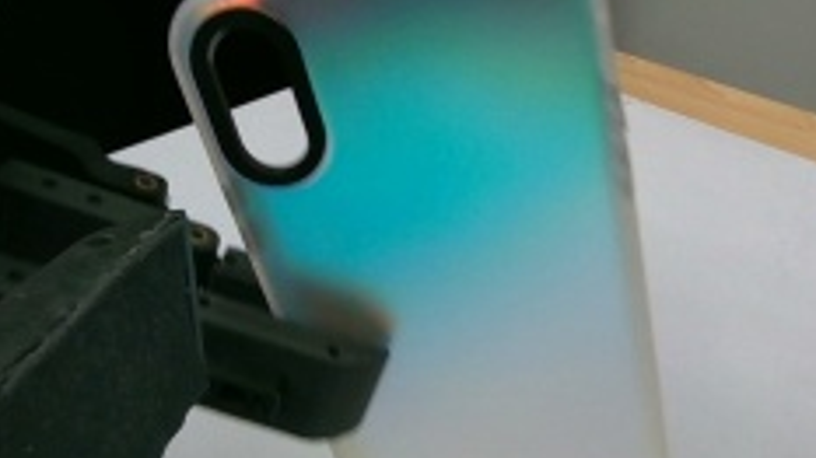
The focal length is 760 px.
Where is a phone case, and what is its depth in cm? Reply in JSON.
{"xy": [443, 232], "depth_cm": 14.3}
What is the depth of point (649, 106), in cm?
50.6
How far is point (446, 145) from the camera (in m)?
0.135
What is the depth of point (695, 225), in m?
0.392
